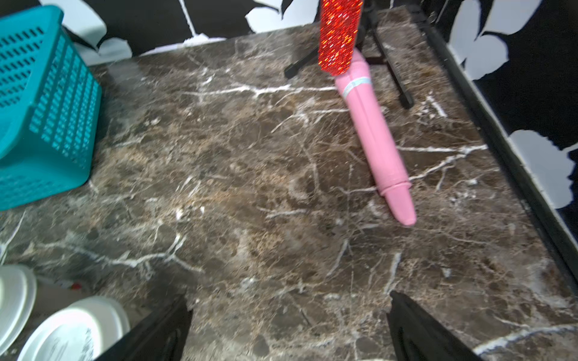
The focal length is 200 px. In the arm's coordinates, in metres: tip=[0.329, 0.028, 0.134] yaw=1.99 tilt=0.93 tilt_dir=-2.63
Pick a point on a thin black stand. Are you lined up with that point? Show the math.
Thin black stand: pixel (393, 74)
Spot straight below the gripper: (303, 297)
Offset right in the picture ≈ 0.131 m
Offset up in the picture ≈ 0.247 m
Picture right, in the arm's axes = (cos(yaw), sin(yaw)) = (cos(1.99), sin(1.99)) = (-0.407, 0.913)
Picture up, in the arm's axes = (-sin(yaw), cos(yaw)) = (-0.913, -0.407)
Move = offset right × picture right + offset up × picture up = 0.131 × (-0.407, 0.913) + 0.247 × (-0.913, -0.407) = (-0.279, 0.019) m
Target = tip + move = (0.329, 0.028) + (-0.279, 0.019) = (0.050, 0.047) m
Length of the move = √((-0.279)² + 0.019²) = 0.280 m
Lined up (within 0.02 m)? 0.280 ≥ 0.02, so no
